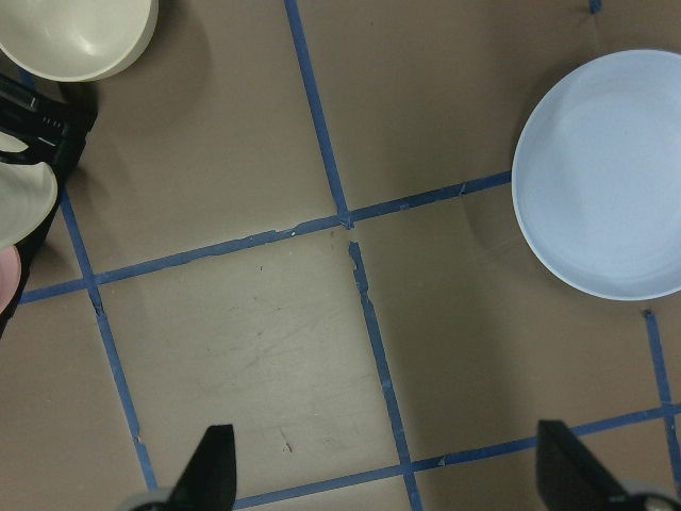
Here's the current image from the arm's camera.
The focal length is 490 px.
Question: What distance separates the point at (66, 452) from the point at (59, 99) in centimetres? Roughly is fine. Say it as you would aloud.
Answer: Thirty-four centimetres

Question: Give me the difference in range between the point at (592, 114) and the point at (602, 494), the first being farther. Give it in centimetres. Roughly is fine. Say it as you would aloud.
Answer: Thirty centimetres

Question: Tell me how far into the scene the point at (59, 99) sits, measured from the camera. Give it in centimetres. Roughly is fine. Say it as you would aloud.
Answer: Forty-four centimetres

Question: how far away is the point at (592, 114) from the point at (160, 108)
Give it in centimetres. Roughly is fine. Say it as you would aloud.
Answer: Thirty-seven centimetres

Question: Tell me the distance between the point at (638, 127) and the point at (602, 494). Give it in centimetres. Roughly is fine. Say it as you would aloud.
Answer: Thirty-nine centimetres

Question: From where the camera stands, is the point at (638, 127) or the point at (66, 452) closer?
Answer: The point at (638, 127)

